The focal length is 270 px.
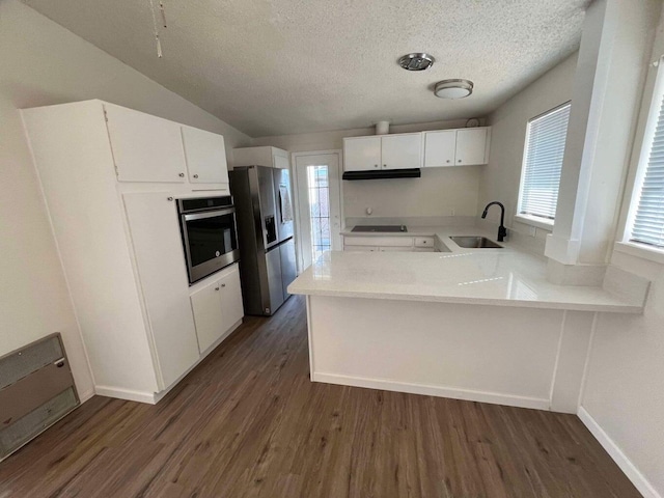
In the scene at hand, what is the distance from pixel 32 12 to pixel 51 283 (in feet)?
5.30

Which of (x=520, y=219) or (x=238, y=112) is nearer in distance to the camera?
(x=520, y=219)

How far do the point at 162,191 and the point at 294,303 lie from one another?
2.13m

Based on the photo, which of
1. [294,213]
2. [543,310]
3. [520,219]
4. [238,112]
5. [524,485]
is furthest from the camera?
[294,213]

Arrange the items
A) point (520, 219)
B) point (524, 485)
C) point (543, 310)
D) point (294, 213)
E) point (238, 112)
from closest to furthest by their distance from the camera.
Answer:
point (524, 485) < point (543, 310) < point (520, 219) < point (238, 112) < point (294, 213)

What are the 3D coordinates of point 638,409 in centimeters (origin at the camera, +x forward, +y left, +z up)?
(129, -144, -75)

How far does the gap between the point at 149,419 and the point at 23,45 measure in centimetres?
238

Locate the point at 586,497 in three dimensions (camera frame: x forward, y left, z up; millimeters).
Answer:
(1250, -1162, -1133)

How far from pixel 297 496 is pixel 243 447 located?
44 centimetres

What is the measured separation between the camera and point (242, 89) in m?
2.59

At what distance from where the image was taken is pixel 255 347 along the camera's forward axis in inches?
102

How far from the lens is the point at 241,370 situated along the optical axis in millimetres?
2262

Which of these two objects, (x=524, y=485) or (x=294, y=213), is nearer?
(x=524, y=485)

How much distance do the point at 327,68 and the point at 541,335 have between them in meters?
2.41

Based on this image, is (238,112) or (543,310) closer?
(543,310)

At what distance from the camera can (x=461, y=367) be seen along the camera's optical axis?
1.83m

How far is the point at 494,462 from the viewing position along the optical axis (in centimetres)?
144

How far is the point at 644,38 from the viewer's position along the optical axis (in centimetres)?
130

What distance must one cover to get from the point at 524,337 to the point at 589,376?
38 cm

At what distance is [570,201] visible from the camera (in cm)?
153

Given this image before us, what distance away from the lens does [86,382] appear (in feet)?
6.53

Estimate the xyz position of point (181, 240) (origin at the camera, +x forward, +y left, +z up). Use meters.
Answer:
(2.06, 1.14, 0.07)

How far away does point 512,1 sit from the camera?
141cm
